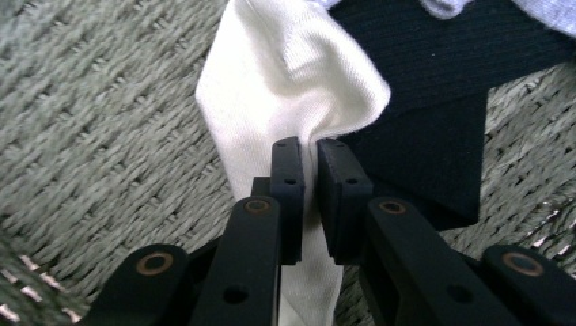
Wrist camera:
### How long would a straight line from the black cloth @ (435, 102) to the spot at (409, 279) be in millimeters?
I get 81 mm.

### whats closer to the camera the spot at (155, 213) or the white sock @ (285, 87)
It looks like the white sock @ (285, 87) is nearer.

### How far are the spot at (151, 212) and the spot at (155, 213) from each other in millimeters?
I get 2 mm.

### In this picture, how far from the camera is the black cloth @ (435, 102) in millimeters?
It's roughly 112 mm from the lens.

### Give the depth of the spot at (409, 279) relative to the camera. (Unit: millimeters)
Close to 54 mm.

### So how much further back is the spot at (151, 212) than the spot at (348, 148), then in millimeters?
Depth difference is 32 mm.

